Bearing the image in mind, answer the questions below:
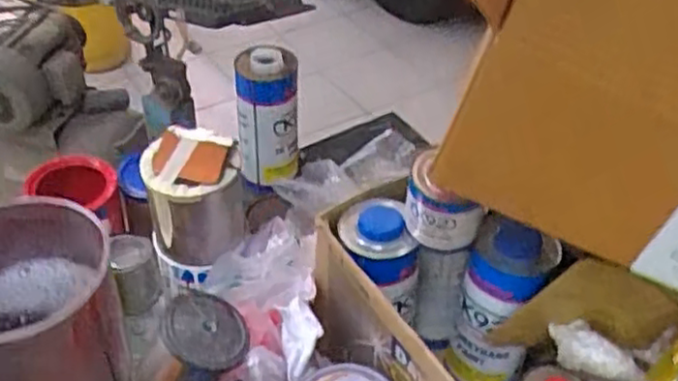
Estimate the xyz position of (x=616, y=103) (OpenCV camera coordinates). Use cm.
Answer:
(22.1, -6.9, 57.0)

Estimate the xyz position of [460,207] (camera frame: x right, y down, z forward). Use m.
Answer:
(0.107, 0.015, 0.634)

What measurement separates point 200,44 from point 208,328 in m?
0.60

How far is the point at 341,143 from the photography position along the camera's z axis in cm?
117.7

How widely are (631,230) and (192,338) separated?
0.41 metres

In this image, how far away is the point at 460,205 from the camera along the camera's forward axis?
63.3 cm

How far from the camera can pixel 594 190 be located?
62.3 cm

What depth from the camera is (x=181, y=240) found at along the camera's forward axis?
0.74 metres

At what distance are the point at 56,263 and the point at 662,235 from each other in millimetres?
433

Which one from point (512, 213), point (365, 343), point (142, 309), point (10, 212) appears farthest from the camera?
point (142, 309)

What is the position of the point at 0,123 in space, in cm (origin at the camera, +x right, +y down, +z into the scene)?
(-77.0, -15.3, 163.0)

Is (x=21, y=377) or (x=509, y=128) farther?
(x=509, y=128)

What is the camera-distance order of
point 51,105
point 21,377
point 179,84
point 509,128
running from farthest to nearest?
1. point 51,105
2. point 179,84
3. point 509,128
4. point 21,377

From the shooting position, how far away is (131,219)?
0.90 m

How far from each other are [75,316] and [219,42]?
2.908 ft

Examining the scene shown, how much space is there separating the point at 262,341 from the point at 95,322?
43.2 centimetres

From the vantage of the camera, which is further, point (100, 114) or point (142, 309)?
point (100, 114)

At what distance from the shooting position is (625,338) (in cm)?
74.9

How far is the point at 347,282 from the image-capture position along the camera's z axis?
690 mm

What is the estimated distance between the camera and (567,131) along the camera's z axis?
0.59 metres

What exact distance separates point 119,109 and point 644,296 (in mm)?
1327

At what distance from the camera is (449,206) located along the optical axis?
2.080ft
